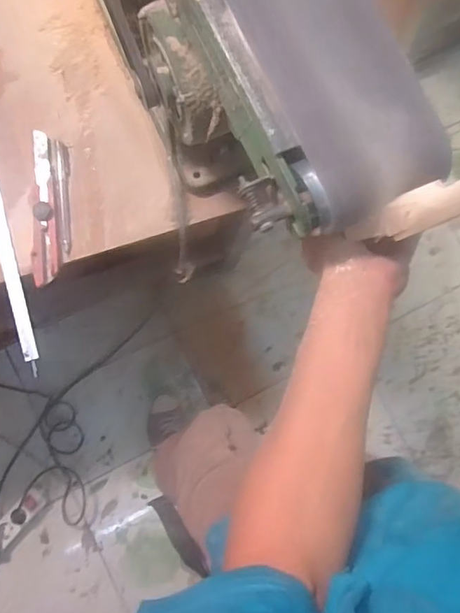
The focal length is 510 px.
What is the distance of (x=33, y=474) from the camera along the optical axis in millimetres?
1179

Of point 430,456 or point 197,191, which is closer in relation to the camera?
point 197,191

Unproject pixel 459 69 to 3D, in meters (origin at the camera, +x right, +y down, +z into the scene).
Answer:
(0.604, -0.628, 1.381)

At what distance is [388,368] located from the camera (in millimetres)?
1342

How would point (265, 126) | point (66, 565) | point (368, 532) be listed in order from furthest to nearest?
1. point (66, 565)
2. point (368, 532)
3. point (265, 126)

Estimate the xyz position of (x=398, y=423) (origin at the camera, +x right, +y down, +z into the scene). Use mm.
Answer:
(426, 298, 1339)

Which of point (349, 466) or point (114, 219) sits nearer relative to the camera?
point (349, 466)

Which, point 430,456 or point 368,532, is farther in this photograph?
point 430,456

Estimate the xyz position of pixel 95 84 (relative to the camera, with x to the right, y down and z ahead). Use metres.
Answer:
(-0.172, -0.284, 0.632)

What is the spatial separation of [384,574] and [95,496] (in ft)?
3.297

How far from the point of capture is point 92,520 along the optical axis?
1202mm

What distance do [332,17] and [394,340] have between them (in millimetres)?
1073

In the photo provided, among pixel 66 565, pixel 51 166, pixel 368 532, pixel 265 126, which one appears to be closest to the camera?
pixel 265 126

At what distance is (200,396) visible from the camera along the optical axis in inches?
51.42

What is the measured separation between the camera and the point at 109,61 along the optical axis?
2.067ft

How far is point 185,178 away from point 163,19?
0.623 feet

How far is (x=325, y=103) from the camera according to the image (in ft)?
1.196

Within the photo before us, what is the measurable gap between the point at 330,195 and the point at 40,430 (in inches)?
41.17

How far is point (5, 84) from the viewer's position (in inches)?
24.56

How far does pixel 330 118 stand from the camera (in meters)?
0.364

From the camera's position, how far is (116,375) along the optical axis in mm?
1293

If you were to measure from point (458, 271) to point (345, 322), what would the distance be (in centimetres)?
111.1

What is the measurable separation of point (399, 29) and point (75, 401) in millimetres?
1274
